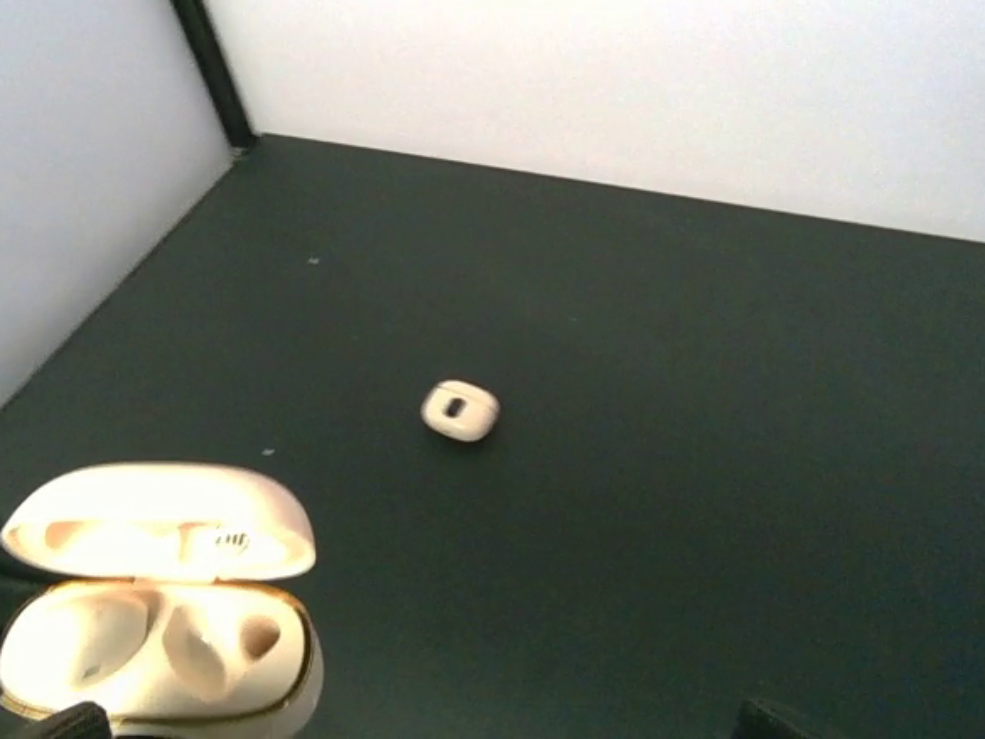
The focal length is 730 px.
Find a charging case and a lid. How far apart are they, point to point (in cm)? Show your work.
Charging case: pixel (169, 641), depth ≈ 11.9 cm
Lid: pixel (144, 520), depth ≈ 12.4 cm
Difference across the image ≈ 2.0 cm
Depth difference = 12.4 − 11.9 = 0.5 cm
Straight-line distance = √(difference across the image² + depth difference²) = √(2.0² + 0.5²) = 2.1 cm
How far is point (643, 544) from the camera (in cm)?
48.9
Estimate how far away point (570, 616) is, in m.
0.467
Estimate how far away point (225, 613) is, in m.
0.124
